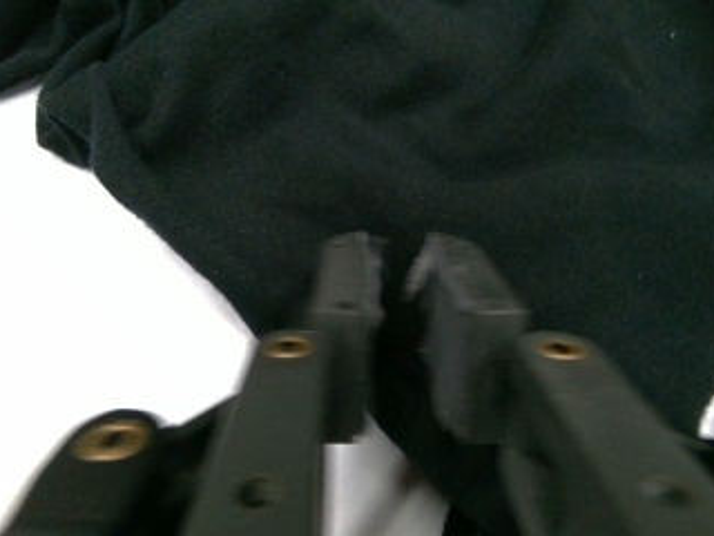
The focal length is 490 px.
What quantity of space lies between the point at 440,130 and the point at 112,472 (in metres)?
0.10

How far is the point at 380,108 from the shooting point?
0.422 feet

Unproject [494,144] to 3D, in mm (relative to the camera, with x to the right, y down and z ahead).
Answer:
(35, -31, 122)

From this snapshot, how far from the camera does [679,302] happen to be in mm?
101

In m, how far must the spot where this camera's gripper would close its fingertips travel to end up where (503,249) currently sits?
0.02

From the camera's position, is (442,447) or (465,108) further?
(465,108)

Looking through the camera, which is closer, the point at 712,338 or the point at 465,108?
the point at 712,338

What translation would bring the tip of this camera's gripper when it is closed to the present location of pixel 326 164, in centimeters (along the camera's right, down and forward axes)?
(-1.8, -2.7, 0.5)

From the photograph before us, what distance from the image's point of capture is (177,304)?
118 mm

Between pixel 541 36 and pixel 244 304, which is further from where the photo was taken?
pixel 541 36

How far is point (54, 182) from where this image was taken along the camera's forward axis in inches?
5.26

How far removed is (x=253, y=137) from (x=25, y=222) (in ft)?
0.21

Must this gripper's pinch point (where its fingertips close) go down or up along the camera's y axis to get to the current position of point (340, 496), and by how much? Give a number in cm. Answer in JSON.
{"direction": "down", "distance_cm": 4.5}

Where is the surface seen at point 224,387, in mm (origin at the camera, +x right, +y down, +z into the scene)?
(-30, 27, 109)

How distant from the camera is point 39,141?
13.5 cm

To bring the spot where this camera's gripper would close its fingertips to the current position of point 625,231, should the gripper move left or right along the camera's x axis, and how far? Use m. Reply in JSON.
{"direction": "right", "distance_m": 0.049}

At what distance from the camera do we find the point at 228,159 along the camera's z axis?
121mm

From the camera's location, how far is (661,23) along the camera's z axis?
0.14 metres

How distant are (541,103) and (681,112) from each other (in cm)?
3.8

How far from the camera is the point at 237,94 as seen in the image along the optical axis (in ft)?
0.41

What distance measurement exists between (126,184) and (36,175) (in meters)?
0.04

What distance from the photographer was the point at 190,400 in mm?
107

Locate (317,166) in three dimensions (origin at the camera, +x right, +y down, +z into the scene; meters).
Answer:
(-0.009, -0.024, 0.117)

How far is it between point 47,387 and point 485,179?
0.11m

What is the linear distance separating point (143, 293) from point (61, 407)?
0.03 metres
